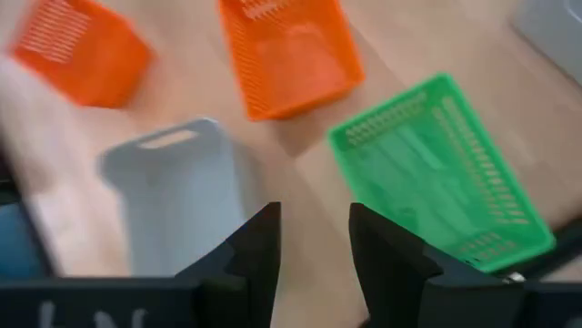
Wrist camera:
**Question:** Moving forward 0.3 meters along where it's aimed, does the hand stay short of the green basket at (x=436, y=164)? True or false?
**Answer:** false

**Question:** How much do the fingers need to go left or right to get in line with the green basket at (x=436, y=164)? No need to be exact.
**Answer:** right 13 centimeters

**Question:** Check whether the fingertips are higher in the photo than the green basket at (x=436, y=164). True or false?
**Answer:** false

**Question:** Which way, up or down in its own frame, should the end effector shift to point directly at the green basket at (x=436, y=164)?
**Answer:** down

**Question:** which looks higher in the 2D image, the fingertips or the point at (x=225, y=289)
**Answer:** the fingertips

